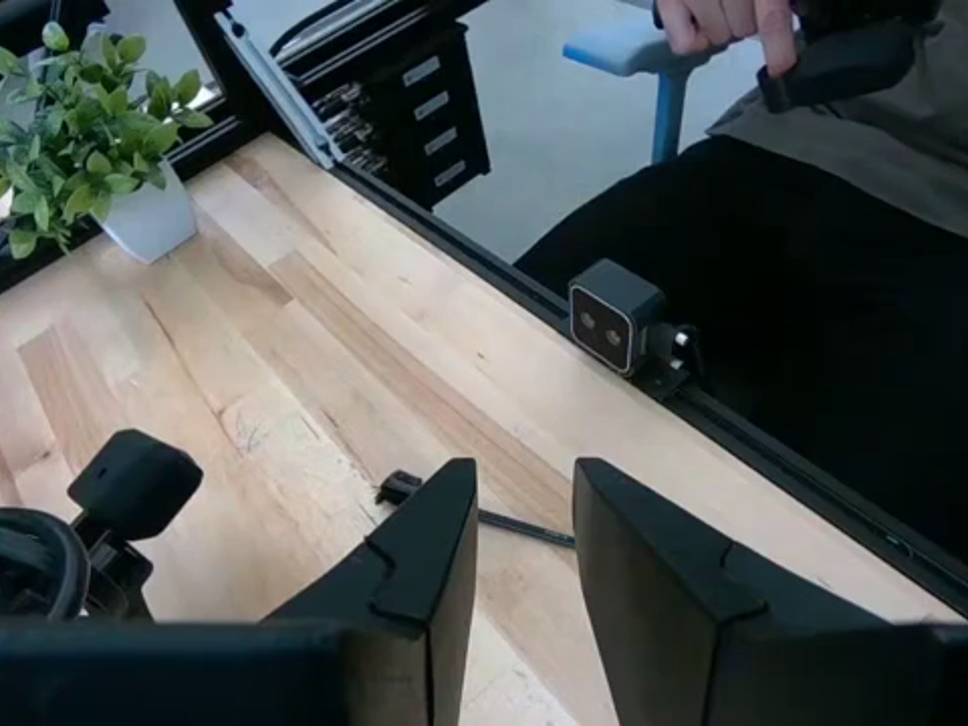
The green plant lies ahead of the gripper tips, along the gripper axis, by 35.0 cm.
To face the green plant head-on, the hand should translate 27.1 cm left and 3.9 cm up.
